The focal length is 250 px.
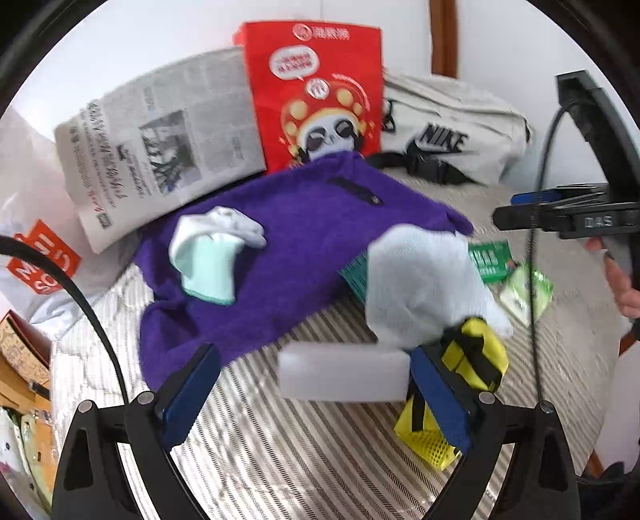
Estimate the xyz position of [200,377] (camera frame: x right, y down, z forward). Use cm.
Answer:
(-4.7, 4.1, 8.7)

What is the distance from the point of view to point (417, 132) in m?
0.358

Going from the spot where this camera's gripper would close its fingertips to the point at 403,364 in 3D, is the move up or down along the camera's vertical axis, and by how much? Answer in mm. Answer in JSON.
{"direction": "down", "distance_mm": 20}

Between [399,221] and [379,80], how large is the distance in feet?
0.848

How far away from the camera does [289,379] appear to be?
0.475 ft

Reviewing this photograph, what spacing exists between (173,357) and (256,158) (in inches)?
11.03

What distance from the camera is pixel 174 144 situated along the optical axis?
23.9cm

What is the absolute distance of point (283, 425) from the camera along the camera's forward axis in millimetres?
166

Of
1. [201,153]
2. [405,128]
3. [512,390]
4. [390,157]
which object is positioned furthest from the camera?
[390,157]

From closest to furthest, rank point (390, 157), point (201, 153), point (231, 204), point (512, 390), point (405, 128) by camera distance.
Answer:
point (512, 390), point (201, 153), point (231, 204), point (405, 128), point (390, 157)

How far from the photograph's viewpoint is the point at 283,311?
198mm

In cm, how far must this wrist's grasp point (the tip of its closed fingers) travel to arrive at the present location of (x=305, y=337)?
8.7

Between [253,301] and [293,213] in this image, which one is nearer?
[253,301]

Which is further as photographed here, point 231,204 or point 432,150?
point 432,150

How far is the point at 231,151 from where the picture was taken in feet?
0.948

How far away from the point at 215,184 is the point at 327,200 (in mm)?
161

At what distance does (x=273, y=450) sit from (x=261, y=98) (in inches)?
15.48

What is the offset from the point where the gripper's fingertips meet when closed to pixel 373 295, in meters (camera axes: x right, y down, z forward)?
(0.041, -0.022, 0.043)

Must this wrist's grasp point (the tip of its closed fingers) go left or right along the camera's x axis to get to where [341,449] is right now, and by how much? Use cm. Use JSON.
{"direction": "right", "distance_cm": 1.9}

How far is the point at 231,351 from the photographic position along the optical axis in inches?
7.58

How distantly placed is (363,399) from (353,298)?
0.365 ft

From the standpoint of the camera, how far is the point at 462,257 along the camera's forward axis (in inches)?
7.44

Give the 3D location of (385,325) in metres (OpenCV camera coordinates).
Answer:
(0.049, 0.034, 0.165)

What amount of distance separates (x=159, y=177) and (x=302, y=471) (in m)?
0.350

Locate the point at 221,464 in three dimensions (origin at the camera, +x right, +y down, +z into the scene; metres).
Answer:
(-0.075, 0.149, 0.142)

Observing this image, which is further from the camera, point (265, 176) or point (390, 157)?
point (390, 157)

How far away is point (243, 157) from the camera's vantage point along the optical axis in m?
0.304
